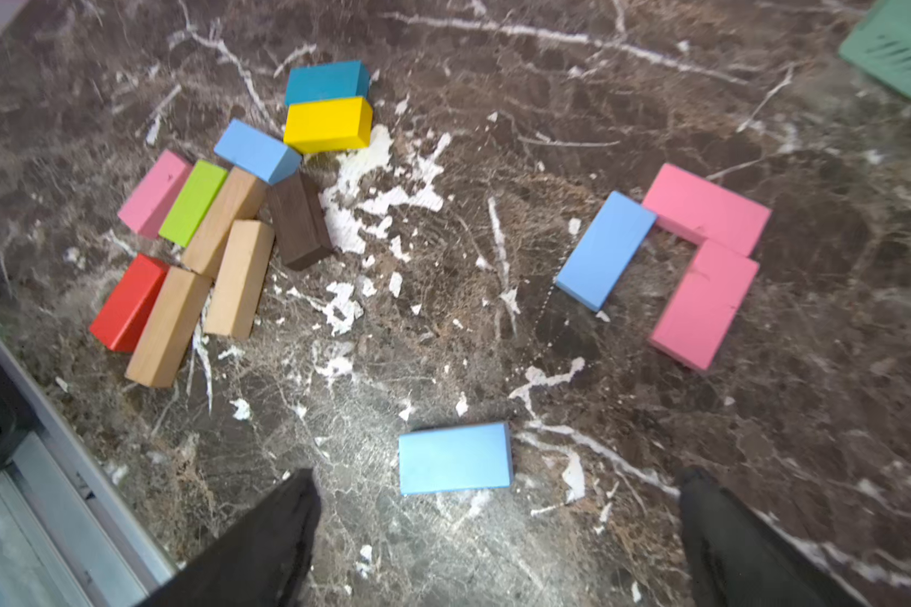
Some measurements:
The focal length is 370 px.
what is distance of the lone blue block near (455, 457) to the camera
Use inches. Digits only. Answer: 7.7
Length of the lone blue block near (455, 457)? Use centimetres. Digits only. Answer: 6.2
